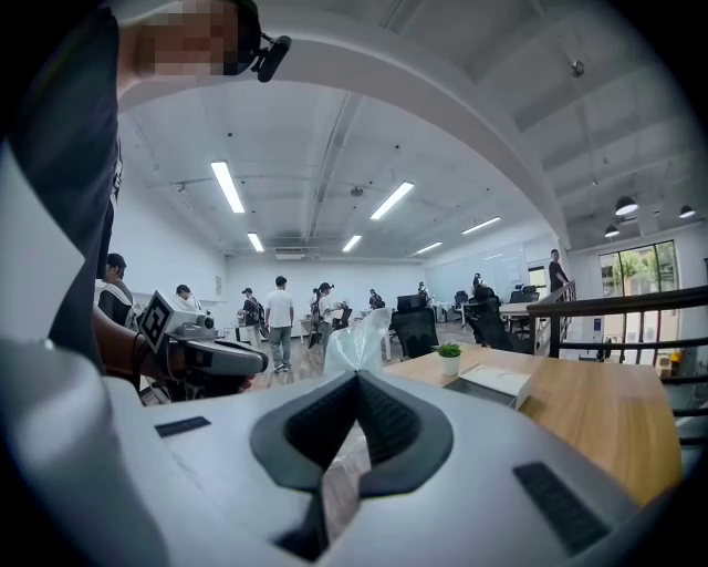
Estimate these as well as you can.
Prompt: distance from camera to point (303, 243), in m? Digits only.
Response: 5.26

Prompt: Not the pixel distance, the real one: how far is point (236, 313) from point (227, 154), in m? Digits only.
Response: 4.47

Prompt: I'm checking: point (253, 202) further than 1.9 m from the camera?
Response: yes

Prompt: Point (226, 240) is how far from point (388, 256), in m? Digits only.
Response: 5.55

Prompt: How much distance lies between point (401, 261) and point (253, 202), point to point, in m? Digits only.
Response: 5.16

Prompt: Going by depth from the camera, is point (236, 313) the nearer one relative to point (401, 261)?
Response: yes

Prompt: Is point (388, 256) nearer to the point the photo was taken from than point (227, 154)?
Response: no

